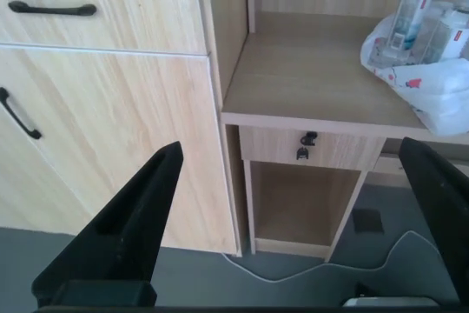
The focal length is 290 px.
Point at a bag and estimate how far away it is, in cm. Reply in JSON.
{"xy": [443, 87], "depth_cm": 43.3}
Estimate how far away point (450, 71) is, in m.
0.425
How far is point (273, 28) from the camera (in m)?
0.687
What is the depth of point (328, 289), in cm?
90.9
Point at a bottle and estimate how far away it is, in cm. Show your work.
Pixel: (457, 24)
Edge pixels: (437, 23), (467, 40)
Span in the image = √((467 - 437)² + (40 - 23)²) = 34 px
Real span ≈ 5.2 cm
Depth = focal length × real span / span in the image = 290 × 5.2 / 34 = 44.4 cm
